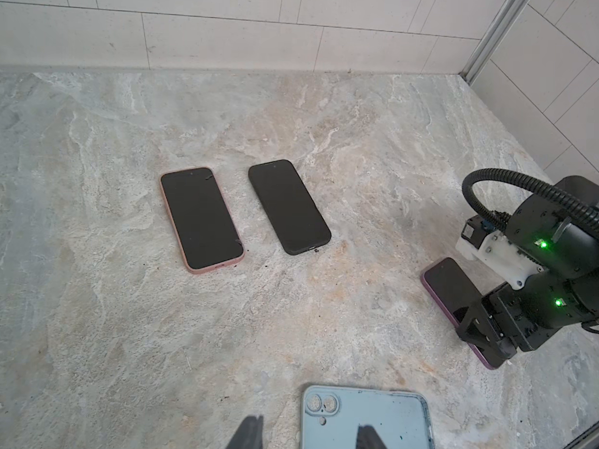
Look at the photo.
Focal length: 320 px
If only the purple-edged phone at x=446, y=282 can be moved, which way, left or right, should it go in the camera image to line up with the gripper?
Answer: Left.
An instruction says 'move ___ from the black phone at x=289, y=206 to reach the purple-edged phone at x=446, y=282' in the camera's view. Which word would make it wrong, left or right?
Answer: Left.
A bar sliding in from the right side of the image would reach which one last, the black phone at x=289, y=206 or the pink-edged phone at x=198, y=212?
Answer: The pink-edged phone.
If you faced the camera, which of your ears, left or right, would be farther from the pink-edged phone at x=198, y=212?
Answer: Left.
